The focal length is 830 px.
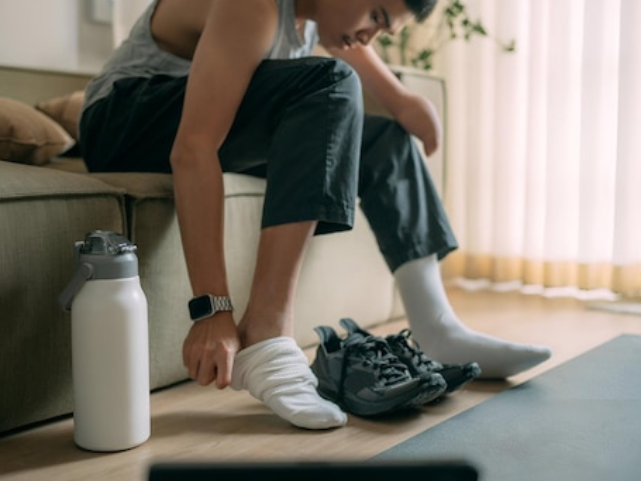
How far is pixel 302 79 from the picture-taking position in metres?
1.24

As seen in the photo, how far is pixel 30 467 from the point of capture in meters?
1.01

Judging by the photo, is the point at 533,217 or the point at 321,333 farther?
the point at 533,217

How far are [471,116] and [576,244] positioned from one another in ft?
1.69

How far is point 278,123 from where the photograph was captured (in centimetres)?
130

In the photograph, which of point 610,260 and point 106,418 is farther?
point 610,260

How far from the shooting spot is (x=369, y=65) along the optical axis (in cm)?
161

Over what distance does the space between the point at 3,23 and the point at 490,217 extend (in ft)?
4.96

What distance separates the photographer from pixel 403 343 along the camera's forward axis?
51.0 inches

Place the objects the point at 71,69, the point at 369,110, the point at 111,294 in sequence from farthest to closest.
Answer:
the point at 71,69 → the point at 369,110 → the point at 111,294

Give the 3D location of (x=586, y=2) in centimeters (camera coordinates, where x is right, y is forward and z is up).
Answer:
(74, 233, 66)

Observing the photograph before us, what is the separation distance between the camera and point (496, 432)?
3.73ft

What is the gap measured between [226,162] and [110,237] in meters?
0.41

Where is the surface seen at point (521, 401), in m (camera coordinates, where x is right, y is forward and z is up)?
(0.31, 1.28, -0.24)

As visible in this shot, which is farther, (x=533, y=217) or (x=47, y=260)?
(x=533, y=217)

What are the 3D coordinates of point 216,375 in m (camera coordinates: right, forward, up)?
(-0.14, 1.10, -0.18)

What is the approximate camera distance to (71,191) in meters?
1.16

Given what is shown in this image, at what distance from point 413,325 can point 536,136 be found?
4.01 ft

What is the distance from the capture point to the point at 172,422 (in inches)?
47.0

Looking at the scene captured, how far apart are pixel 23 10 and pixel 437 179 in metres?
1.18

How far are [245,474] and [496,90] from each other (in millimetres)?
2163

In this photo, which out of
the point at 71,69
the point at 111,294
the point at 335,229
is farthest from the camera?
the point at 71,69

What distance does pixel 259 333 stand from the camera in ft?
3.75
